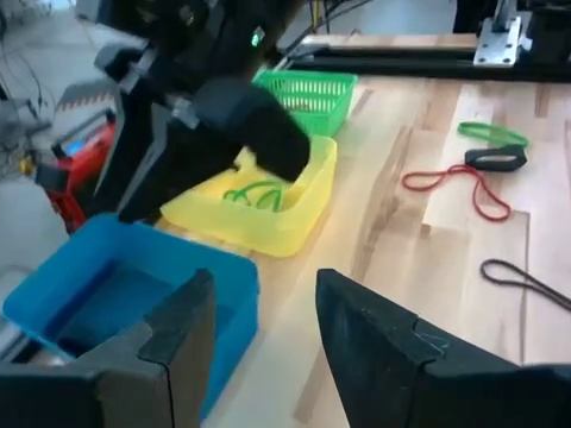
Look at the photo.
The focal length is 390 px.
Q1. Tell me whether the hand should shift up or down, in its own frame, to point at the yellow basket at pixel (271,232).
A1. down

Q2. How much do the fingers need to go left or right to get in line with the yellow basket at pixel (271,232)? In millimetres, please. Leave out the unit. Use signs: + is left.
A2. -25

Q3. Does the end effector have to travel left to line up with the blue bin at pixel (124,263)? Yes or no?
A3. yes

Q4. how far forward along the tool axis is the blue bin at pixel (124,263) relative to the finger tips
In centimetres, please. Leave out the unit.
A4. 26.6

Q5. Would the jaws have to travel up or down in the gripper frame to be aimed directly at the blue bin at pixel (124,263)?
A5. down

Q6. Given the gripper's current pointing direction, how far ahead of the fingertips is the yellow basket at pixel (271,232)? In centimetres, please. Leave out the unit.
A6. 22.8

